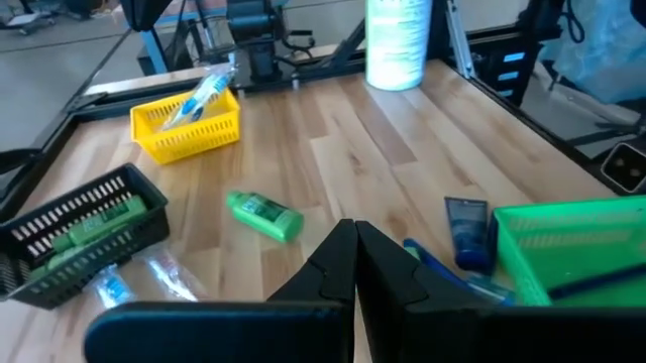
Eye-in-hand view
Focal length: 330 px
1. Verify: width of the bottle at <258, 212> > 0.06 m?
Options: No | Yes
No
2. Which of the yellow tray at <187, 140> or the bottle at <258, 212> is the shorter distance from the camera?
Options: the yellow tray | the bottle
the bottle
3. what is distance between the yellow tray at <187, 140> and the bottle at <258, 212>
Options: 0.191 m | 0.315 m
0.191 m
